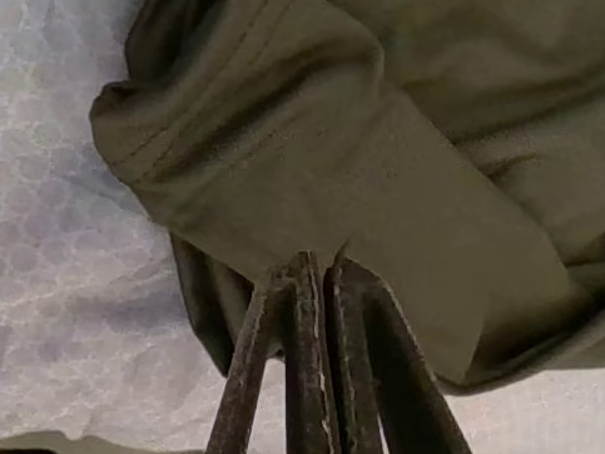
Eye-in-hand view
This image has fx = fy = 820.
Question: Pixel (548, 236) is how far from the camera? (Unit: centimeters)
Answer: 27cm.

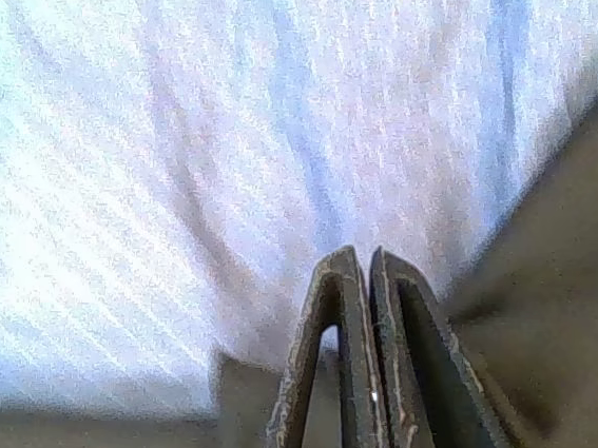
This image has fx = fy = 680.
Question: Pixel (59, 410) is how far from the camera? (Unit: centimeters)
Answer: 17cm.

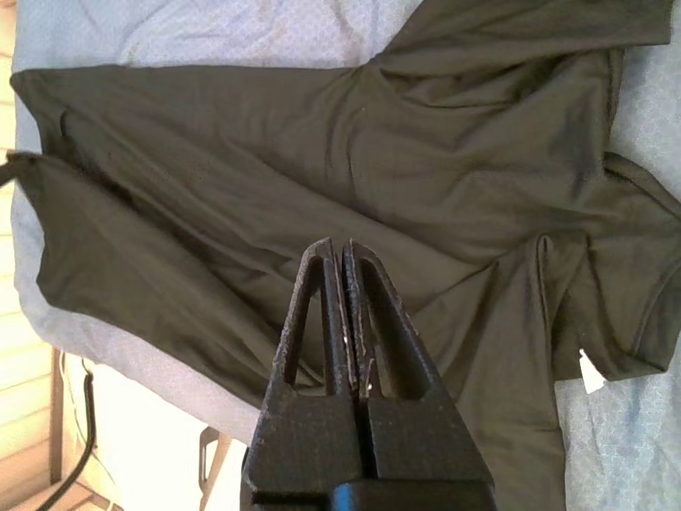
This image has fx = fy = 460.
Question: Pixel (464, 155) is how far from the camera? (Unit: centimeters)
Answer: 35cm.

